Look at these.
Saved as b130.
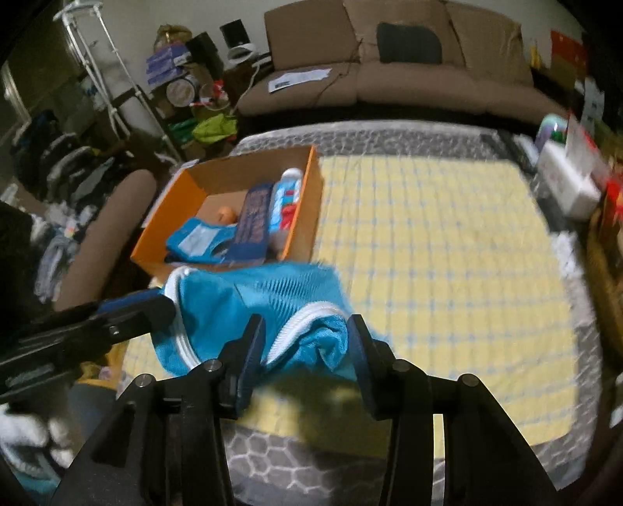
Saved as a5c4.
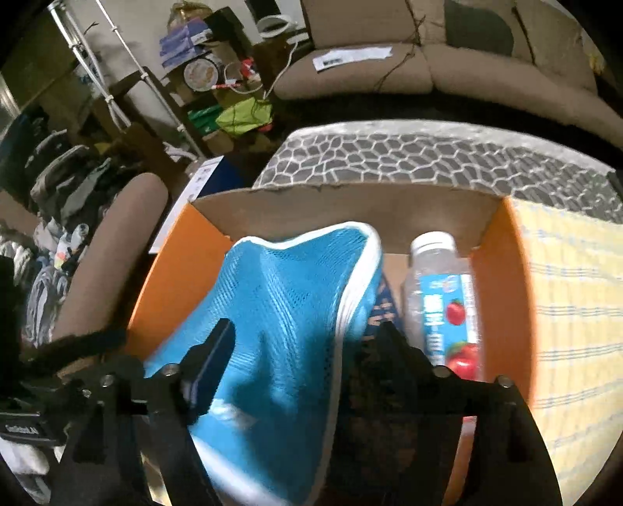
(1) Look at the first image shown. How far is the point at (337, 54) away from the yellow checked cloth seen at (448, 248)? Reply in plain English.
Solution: About 1427 millimetres apart.
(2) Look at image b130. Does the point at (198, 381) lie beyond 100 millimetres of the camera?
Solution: no
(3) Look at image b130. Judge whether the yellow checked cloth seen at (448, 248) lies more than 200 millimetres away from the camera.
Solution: yes
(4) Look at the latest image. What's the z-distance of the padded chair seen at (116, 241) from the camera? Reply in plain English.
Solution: It's 518 millimetres away.
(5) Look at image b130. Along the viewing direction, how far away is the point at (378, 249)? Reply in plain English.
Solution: 341 millimetres, roughly.
